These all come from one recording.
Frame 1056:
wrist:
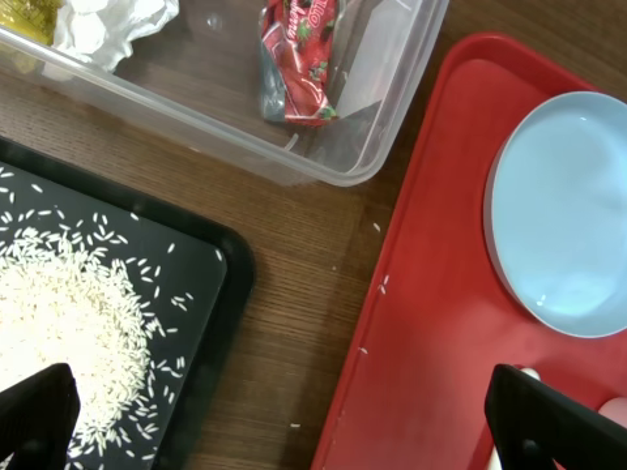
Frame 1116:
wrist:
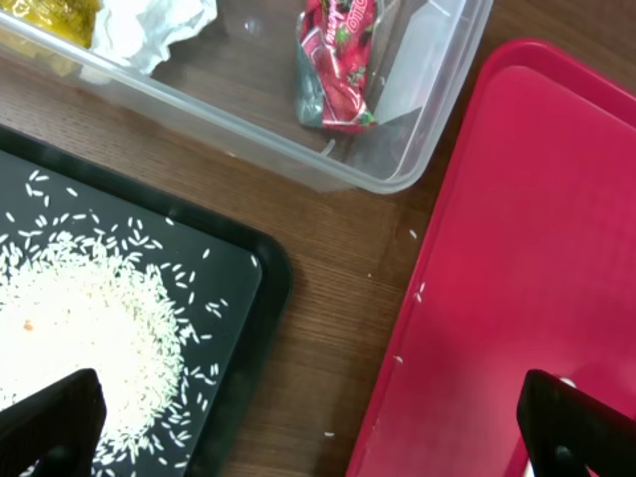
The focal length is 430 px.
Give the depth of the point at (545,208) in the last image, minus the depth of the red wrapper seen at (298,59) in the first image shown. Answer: 7.4 cm
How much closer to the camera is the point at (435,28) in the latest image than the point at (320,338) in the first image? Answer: 6.0 cm
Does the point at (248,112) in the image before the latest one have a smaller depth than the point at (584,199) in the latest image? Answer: Yes
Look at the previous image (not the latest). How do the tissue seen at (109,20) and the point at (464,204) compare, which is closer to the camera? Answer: The tissue seen at (109,20)
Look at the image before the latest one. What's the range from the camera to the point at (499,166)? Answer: 31.4 cm
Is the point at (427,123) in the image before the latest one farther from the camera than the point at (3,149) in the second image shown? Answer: Yes
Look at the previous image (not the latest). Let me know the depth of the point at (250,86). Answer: 26.6 cm
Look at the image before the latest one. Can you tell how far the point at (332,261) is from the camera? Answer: 28.5 cm
